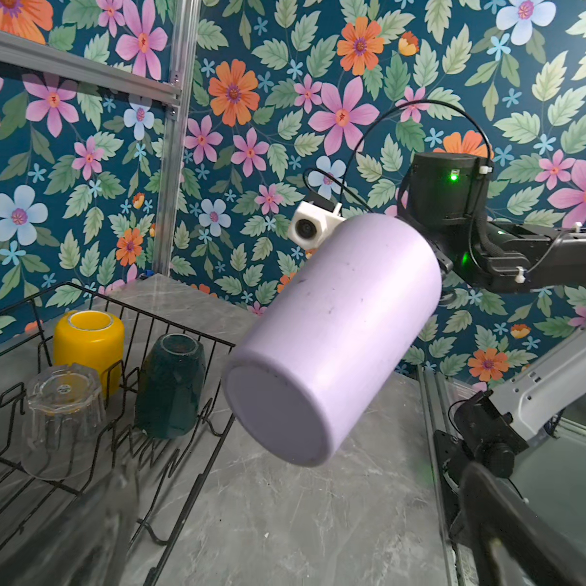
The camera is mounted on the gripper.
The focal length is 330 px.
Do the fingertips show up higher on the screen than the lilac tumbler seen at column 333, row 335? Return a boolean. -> false
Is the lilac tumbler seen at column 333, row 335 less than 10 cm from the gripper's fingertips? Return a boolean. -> true
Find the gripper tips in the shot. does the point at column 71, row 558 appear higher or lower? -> lower
